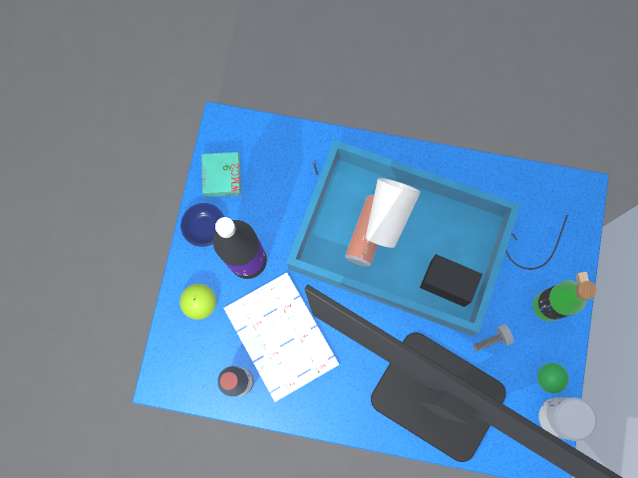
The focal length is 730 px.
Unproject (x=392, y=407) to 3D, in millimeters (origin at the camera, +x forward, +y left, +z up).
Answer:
(1375, -138, -319)

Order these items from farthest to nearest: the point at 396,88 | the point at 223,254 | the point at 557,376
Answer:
the point at 396,88 → the point at 557,376 → the point at 223,254

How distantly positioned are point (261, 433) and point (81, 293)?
2.106ft

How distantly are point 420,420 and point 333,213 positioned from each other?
1.429ft

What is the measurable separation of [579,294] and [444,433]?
37.8 centimetres

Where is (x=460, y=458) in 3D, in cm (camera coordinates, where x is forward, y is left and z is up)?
(135.3, -26.3, -40.9)

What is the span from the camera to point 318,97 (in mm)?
2167

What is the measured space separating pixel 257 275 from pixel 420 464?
833mm

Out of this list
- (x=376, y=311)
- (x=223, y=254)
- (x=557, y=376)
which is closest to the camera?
(x=223, y=254)

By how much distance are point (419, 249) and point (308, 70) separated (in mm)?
940

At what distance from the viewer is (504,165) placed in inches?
58.14

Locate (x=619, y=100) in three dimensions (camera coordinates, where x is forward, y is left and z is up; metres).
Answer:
(2.142, -0.890, 0.412)

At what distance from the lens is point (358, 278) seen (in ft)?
4.71

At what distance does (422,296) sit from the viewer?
1424mm

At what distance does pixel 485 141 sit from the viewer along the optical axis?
6.974 feet

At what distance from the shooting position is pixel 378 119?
2.15 metres

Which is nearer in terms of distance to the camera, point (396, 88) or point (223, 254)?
point (223, 254)

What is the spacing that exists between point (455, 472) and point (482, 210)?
835 mm

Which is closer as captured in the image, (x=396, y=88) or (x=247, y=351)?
(x=247, y=351)

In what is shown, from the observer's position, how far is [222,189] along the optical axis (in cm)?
145.1

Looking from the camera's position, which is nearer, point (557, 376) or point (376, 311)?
point (557, 376)

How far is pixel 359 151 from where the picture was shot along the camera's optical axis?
1.41 meters

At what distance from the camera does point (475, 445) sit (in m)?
1.36
